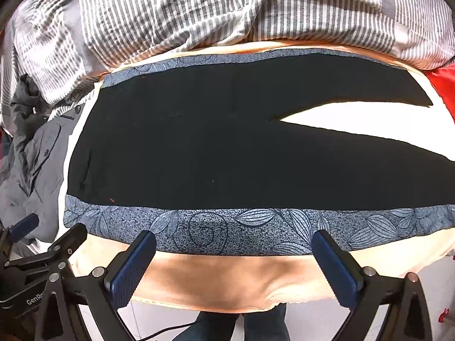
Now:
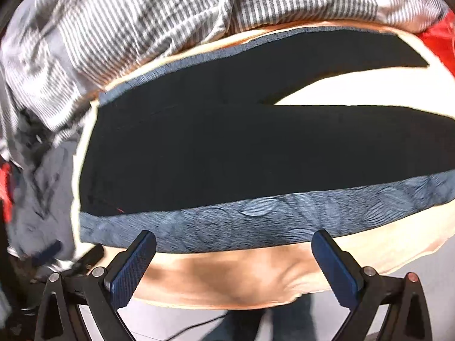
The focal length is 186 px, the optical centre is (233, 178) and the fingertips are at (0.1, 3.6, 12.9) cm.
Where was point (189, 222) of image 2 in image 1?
[184, 223]
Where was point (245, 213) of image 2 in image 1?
[241, 222]
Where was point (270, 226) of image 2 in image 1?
[264, 237]
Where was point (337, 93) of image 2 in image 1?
[343, 120]
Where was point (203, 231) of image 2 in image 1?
[197, 234]
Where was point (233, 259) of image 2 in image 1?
[224, 264]
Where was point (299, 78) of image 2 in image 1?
[310, 100]
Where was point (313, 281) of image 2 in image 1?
[293, 292]
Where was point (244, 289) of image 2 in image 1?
[230, 293]
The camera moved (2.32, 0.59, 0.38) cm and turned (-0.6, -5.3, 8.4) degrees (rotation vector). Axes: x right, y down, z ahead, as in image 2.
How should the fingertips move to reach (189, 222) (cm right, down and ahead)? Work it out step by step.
Match in image 1: (184, 223)
Lens distortion: small
With the camera's turn undone = (184, 223) rotated by (0.6, 5.3, -8.4) degrees = (209, 225)
Parallax in x = 209 − 189 = 20 px
Pixels from centre = 209 − 233 = -24 px
Depth = (focal length × move right − pixels from centre × move ahead) ÷ parallax = (186 × 2.32 − (-24) × 0.38) ÷ 20 = (431.52 − (-9.12)) ÷ 20 = 440.64 ÷ 20 = 22.0 cm
Right of the camera ≈ -5.4 cm
Down from the camera ≈ 5.4 cm
From the fingertips = (right, down, depth) − fingertips = (-5.4, 5.4, 22.0) − (0.1, 3.6, 12.9) = (-5.5, 1.8, 9.1) cm
Between the fingers? no
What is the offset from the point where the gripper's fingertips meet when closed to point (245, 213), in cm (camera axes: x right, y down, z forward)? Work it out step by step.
Match in image 1: (241, 222)
Lens distortion: small
With the camera's turn undone = (241, 222) rotated by (0.6, 5.3, -8.4) degrees = (265, 217)
Parallax in x = 265 − 245 = 20 px
Pixels from centre = 265 − 233 = 32 px
Depth = (focal length × move right − pixels from centre × move ahead) ÷ parallax = (186 × 2.32 − 32 × 0.38) ÷ 20 = (431.52 − 12.16) ÷ 20 = 419.36 ÷ 20 = 21.0 cm
Right of the camera = (x − centre x) × depth ÷ focal length = (245 − 233) × 21.0 ÷ 186 = 1.4 cm
Down from the camera = (y − centre y) × depth ÷ focal length = (213 − 178) × 21.0 ÷ 186 = 4.0 cm
From the fingertips = (right, down, depth) − fingertips = (1.4, 4.0, 21.0) − (0.1, 3.6, 12.9) = (1.3, 0.4, 8.1) cm
Between the fingers? no
